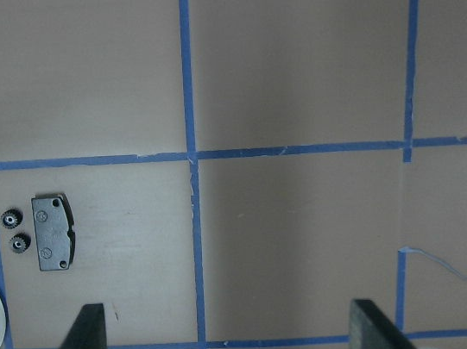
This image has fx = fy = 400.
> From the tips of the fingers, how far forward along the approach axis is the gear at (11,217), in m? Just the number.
0.298
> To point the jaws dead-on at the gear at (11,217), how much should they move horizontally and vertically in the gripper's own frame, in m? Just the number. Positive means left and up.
(0.224, -0.035)
